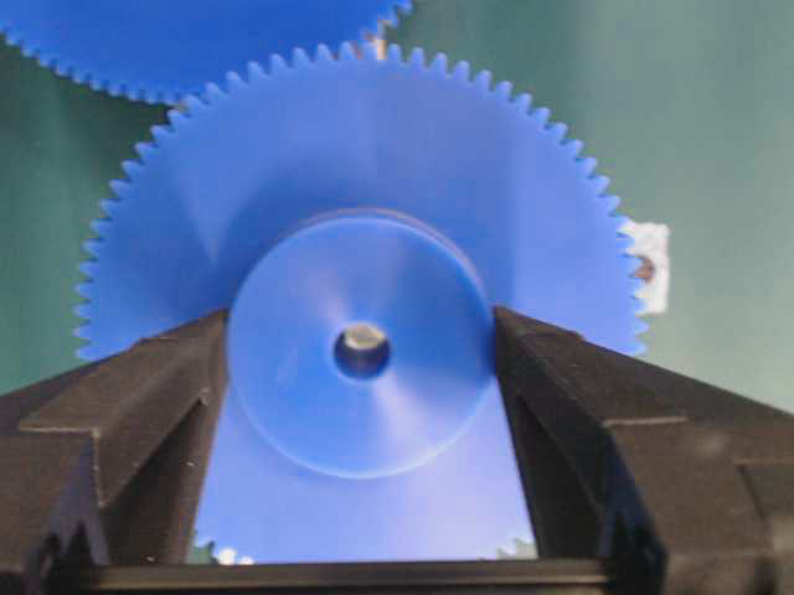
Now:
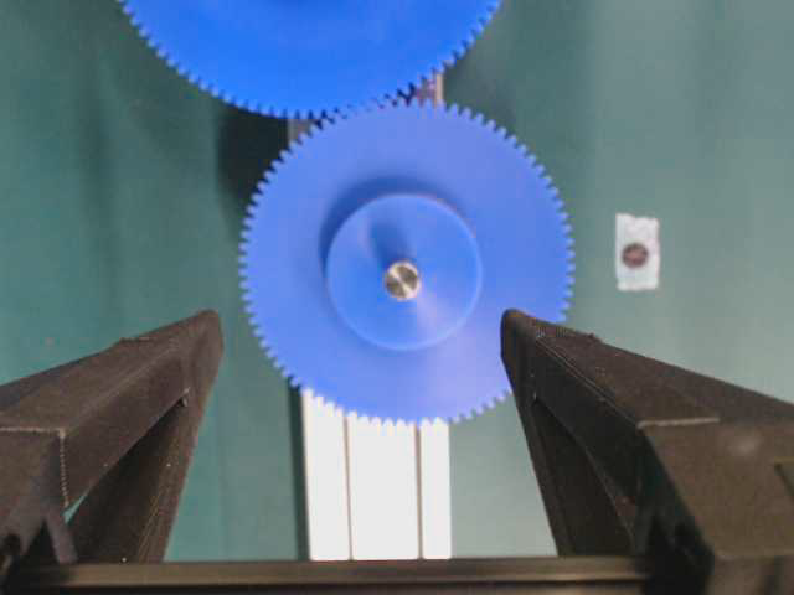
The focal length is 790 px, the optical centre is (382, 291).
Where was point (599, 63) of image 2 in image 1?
[600, 18]
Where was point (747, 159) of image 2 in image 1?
[787, 147]
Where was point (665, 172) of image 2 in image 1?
[680, 164]
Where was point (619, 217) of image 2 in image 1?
[619, 222]
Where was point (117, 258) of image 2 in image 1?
out of view
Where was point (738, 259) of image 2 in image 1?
[767, 274]
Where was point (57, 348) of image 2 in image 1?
out of view
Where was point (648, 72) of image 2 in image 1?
[664, 31]
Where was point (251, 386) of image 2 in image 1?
hidden
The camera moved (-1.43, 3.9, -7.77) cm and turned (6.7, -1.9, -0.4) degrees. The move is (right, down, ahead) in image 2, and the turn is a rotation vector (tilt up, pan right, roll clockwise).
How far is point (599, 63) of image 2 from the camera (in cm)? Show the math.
Same point in image 1: (600, 18)
Lens distortion: small
Corrected for the turn = (600, 18) rotated by (-6.7, 1.9, 0.4) degrees = (622, 117)
Parallax in y = 117 − 63 = 54 px
Pixels from centre = 117 − 291 = -174 px
Depth = (focal length × move down − pixels from centre × move ahead) ÷ parallax = (790 × 3.9 − (-174) × (-7.77)) ÷ 54 = (3081 − 1351.98) ÷ 54 = 1729.02 ÷ 54 = 32.0 cm
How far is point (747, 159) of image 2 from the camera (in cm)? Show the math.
Same point in image 1: (787, 147)
Lens distortion: small
Corrected for the turn = (787, 147) rotated by (-6.7, 1.9, 0.4) degrees = (815, 242)
Parallax in y = 242 − 159 = 83 px
Pixels from centre = 242 − 291 = -49 px
Depth = (focal length × move down − pixels from centre × move ahead) ÷ parallax = (790 × 3.9 − (-49) × (-7.77)) ÷ 83 = (3081 − 380.73) ÷ 83 = 2700.27 ÷ 83 = 32.5 cm
